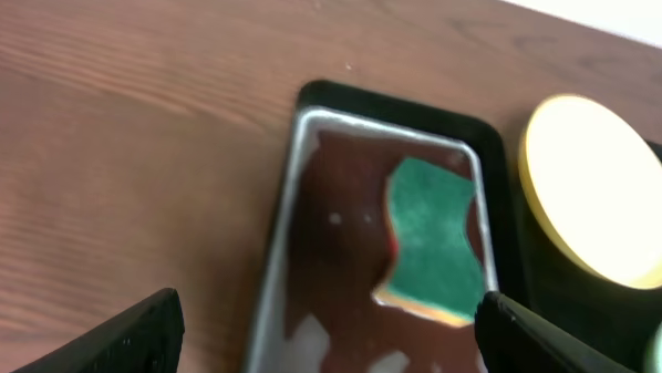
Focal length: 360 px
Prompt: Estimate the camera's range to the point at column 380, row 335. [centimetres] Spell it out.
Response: Twenty-four centimetres

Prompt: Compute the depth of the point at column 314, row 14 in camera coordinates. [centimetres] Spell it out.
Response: Forty-two centimetres

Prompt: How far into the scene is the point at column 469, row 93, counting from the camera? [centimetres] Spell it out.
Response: Forty-one centimetres

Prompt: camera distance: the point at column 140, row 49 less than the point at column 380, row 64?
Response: Yes

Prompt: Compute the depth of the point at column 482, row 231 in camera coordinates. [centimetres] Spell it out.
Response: Thirty centimetres

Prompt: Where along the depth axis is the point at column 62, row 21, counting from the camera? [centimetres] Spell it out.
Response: Thirty-three centimetres

